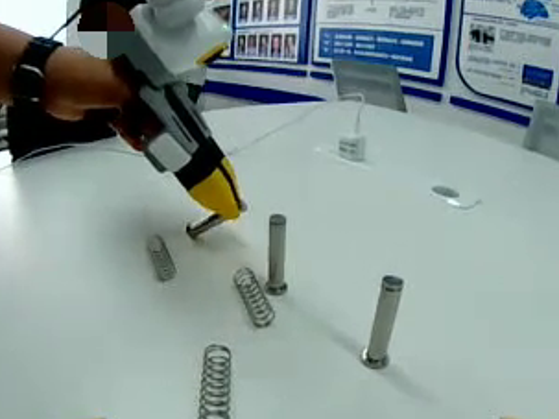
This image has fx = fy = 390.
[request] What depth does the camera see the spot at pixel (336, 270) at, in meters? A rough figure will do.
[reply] 0.31 meters
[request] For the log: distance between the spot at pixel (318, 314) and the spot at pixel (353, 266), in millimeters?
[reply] 72 millimeters
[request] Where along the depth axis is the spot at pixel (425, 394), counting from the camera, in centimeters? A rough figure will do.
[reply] 19 centimeters
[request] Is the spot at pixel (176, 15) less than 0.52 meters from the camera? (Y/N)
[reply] Y
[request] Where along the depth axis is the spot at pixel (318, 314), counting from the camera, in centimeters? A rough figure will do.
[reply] 25 centimeters
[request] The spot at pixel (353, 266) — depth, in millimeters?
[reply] 313 millimeters
